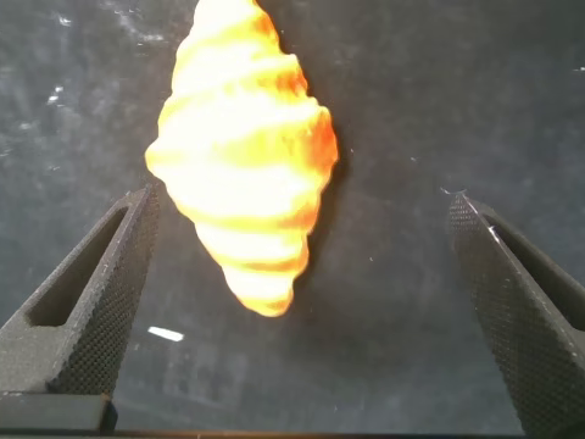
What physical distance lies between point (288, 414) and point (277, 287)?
111 millimetres

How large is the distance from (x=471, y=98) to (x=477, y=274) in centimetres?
10.5

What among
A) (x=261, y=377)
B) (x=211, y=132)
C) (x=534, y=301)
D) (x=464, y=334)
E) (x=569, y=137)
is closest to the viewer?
(x=534, y=301)

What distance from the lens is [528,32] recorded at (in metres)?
0.174

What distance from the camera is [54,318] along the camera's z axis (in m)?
0.081

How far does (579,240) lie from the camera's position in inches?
7.97

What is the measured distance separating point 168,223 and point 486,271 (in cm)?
16.3

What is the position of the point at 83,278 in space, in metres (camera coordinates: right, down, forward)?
(-0.050, 0.014, 0.091)

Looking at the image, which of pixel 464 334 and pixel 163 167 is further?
pixel 464 334

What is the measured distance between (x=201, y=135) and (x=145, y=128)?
60 mm

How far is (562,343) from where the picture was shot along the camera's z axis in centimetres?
7.9

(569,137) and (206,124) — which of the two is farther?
(569,137)

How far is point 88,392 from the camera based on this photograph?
0.255 ft

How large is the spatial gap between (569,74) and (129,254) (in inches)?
7.66

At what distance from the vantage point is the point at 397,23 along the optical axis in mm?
176

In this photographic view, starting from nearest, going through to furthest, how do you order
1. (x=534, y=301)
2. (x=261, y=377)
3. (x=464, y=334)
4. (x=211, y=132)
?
(x=534, y=301)
(x=211, y=132)
(x=464, y=334)
(x=261, y=377)

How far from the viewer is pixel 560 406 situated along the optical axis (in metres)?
0.078

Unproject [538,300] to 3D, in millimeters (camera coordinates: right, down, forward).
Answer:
(53, 17, 87)

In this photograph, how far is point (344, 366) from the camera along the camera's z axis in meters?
0.239

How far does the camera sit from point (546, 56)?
176 millimetres

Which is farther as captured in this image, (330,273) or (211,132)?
(330,273)

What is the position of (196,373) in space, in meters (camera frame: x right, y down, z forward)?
(-0.062, 0.099, 0.250)

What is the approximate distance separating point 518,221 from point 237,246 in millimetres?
140
